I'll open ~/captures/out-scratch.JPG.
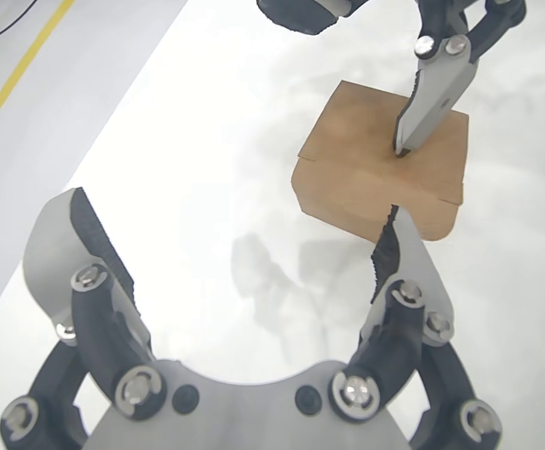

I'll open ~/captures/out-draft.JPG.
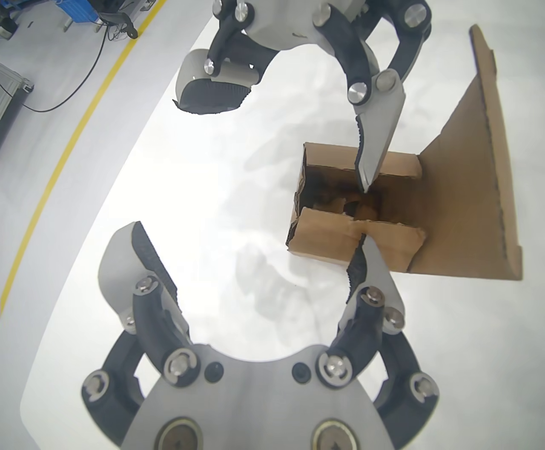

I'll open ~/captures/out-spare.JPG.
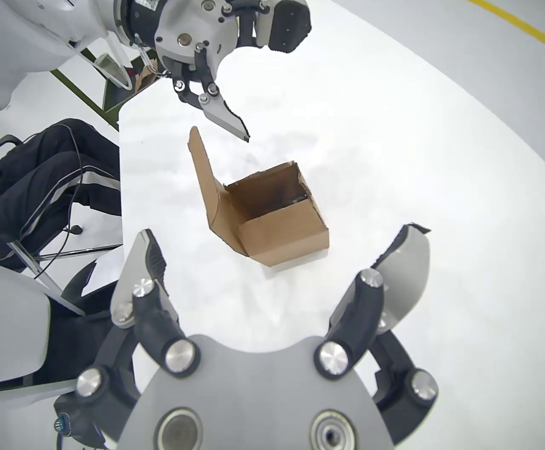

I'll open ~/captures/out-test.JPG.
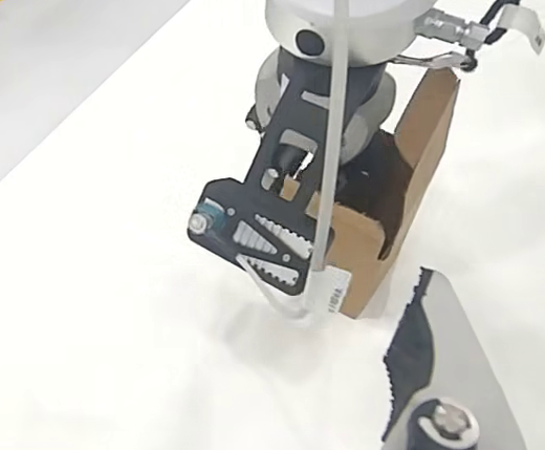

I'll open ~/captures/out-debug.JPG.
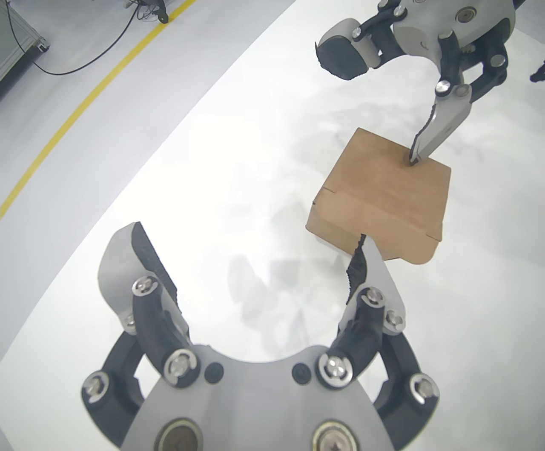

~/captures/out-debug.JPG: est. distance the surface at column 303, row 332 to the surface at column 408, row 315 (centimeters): 11
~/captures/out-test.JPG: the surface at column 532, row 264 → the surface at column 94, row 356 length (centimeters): 35
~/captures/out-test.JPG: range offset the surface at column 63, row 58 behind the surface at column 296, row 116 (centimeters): 140
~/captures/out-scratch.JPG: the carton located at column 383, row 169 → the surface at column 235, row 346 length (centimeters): 19
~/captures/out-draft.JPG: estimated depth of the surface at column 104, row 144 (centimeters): 128
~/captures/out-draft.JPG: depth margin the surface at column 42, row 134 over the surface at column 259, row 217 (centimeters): 131
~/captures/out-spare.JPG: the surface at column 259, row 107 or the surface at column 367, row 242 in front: surface at column 367, row 242
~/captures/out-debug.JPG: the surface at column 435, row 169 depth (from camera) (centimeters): 16
